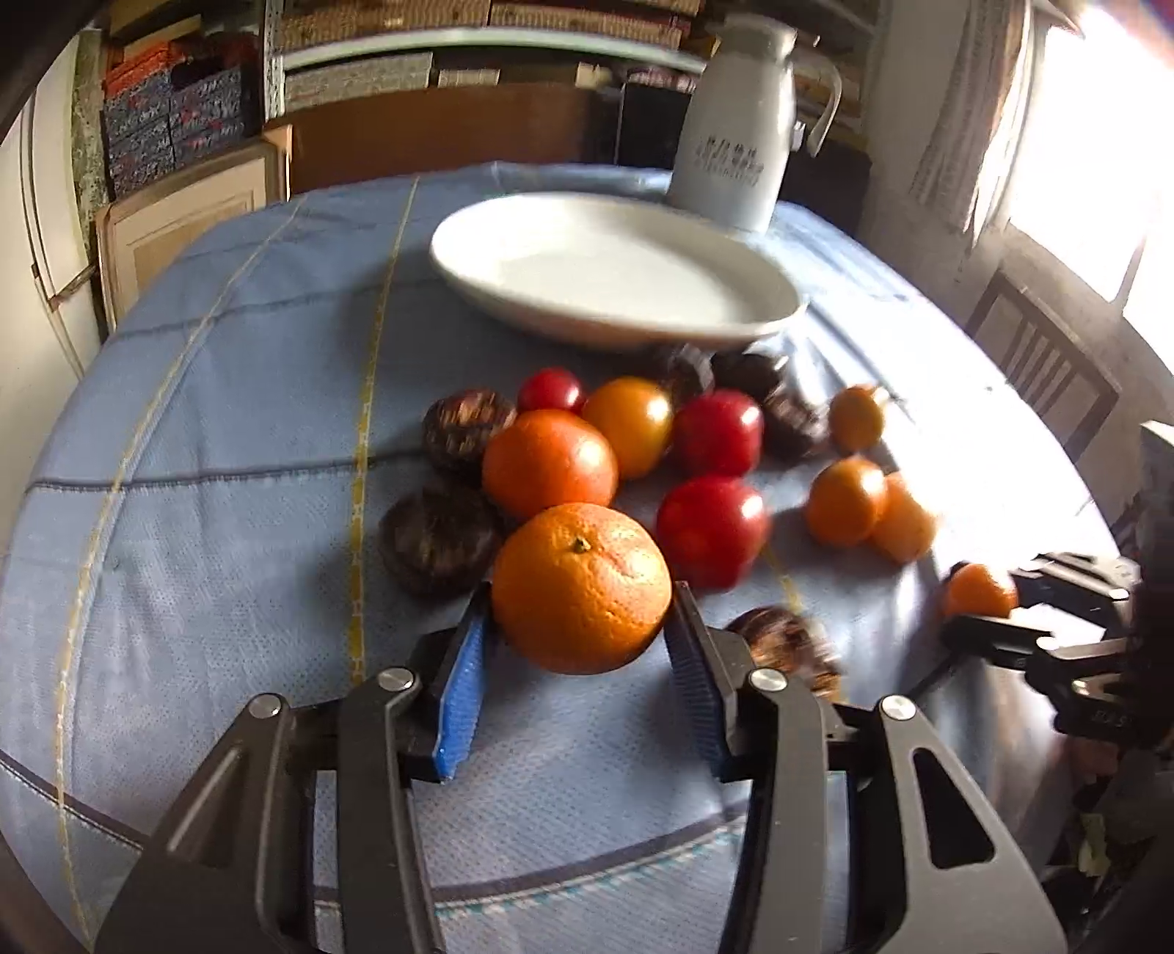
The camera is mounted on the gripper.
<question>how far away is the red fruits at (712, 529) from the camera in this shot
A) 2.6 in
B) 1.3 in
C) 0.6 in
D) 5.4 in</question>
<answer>D)</answer>
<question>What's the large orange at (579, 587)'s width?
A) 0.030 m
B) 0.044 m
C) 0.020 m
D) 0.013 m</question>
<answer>B)</answer>
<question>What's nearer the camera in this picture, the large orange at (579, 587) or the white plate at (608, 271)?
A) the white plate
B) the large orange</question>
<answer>B)</answer>
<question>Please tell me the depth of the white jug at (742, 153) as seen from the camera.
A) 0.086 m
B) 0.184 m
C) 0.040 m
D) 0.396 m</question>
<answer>D)</answer>
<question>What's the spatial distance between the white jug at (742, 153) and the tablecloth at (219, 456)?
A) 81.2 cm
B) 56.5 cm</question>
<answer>B)</answer>
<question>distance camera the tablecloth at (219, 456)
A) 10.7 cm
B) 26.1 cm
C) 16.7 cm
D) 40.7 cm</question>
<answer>C)</answer>
